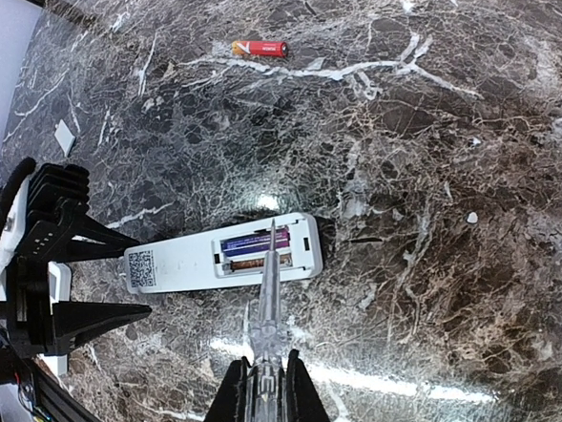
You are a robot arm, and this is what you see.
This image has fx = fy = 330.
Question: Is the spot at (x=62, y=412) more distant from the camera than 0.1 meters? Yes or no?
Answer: yes

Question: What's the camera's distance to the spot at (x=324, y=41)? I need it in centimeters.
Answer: ~19.5 centimeters

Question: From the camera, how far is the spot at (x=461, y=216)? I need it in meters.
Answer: ~0.153 meters

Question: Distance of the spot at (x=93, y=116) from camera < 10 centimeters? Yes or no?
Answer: no

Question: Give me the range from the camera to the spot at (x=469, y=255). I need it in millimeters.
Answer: ~149 millimeters

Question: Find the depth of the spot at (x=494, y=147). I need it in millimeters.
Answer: ~147 millimeters

